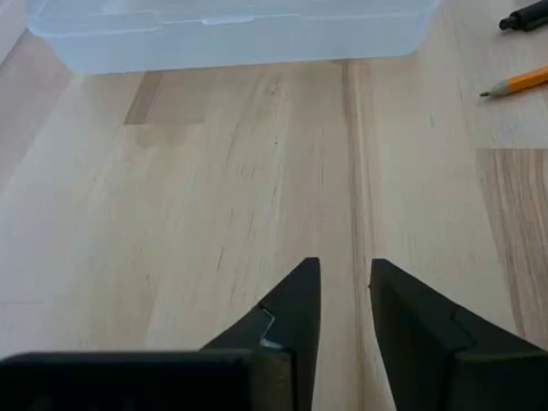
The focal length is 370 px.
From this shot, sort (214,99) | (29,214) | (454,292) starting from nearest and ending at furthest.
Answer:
(454,292), (29,214), (214,99)

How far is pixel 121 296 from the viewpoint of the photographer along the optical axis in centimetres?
15.2

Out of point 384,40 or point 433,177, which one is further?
point 384,40

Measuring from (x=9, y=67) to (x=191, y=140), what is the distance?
141 mm

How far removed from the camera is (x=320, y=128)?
0.615 ft

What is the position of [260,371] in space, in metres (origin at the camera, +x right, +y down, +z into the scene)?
(-0.001, 0.016, 0.036)

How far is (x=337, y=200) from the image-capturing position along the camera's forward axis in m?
0.163

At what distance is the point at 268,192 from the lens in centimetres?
17.0

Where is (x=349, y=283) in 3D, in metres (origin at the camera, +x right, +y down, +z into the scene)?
(0.030, 0.031, 0.142)

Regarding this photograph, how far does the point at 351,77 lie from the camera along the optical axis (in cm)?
20.6

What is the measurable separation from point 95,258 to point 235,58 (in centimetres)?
13.4

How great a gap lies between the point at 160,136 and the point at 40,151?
0.062 meters

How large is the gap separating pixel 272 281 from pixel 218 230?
34mm

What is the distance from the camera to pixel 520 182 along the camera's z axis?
0.156m

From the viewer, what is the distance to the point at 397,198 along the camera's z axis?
160mm

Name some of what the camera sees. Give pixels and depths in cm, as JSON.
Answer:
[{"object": "tray", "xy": [228, 27], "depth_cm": 21.2}]

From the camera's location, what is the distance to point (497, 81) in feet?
0.628

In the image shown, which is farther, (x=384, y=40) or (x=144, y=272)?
(x=384, y=40)
